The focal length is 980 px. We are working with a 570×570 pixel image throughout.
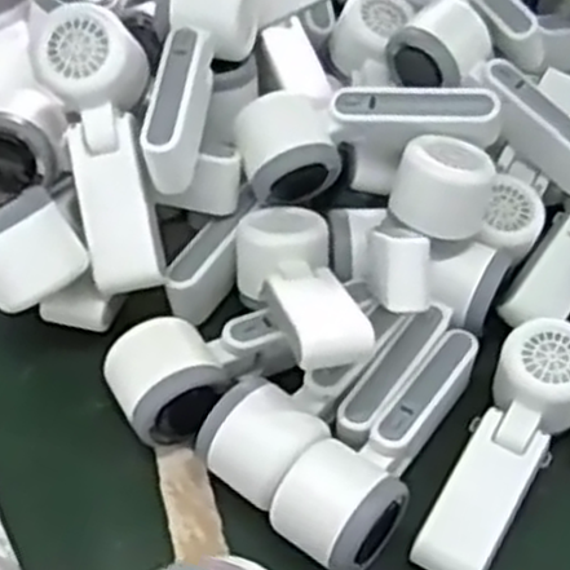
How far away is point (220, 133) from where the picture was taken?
2.140ft

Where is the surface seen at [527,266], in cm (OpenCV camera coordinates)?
(15.9, -1.2, 62.8)

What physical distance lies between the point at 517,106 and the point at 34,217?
0.314 metres

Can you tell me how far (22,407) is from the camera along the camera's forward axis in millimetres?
606

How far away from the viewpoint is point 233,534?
1.752 feet

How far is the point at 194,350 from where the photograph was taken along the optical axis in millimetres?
552

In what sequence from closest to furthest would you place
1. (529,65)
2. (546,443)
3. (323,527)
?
(323,527) < (546,443) < (529,65)

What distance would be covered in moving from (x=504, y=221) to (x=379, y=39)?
0.544 ft

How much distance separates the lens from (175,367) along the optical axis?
0.540 meters

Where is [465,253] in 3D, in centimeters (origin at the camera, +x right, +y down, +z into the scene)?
(11.3, -1.9, 60.4)

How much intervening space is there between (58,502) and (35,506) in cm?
1.6

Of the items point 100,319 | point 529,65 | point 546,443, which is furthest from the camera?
point 529,65

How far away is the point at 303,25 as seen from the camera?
0.725m

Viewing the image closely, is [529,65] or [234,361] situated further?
[529,65]

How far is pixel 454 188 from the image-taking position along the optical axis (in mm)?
581

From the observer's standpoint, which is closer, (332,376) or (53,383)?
(332,376)

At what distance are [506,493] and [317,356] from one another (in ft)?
0.437

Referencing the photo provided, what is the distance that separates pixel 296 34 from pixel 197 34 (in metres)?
0.125

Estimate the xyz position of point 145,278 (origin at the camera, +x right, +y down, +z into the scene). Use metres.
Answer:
(-0.082, -0.003, 0.589)

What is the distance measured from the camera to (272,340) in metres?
0.570

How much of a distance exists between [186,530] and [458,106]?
0.293m

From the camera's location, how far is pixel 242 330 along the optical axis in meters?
0.569

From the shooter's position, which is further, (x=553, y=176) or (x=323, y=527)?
(x=553, y=176)
